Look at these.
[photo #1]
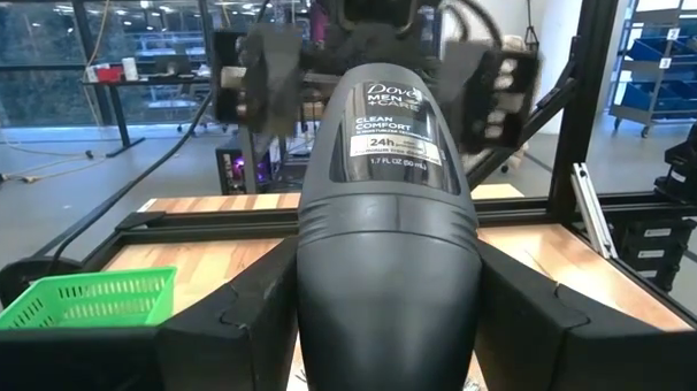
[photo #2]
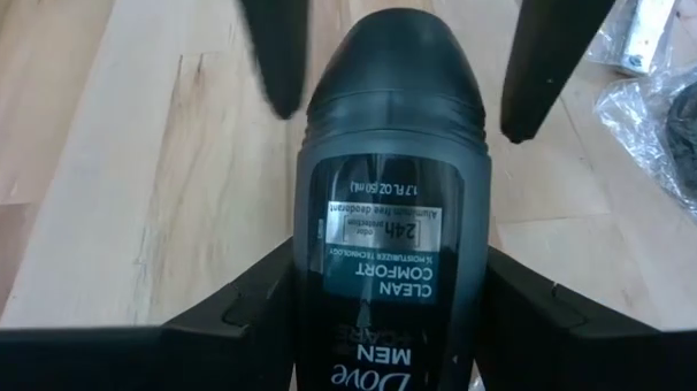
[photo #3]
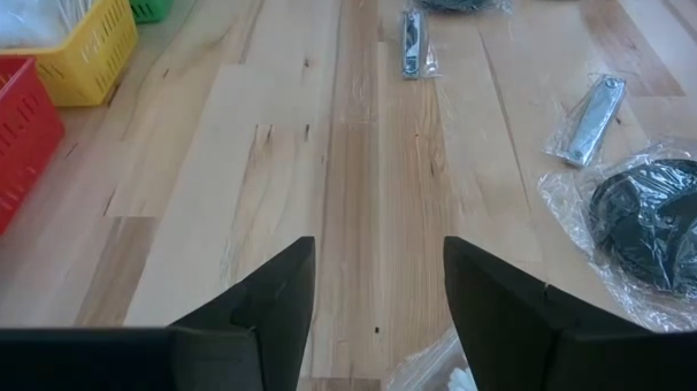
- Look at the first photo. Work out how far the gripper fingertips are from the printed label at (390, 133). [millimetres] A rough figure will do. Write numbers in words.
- Thirty-six millimetres.
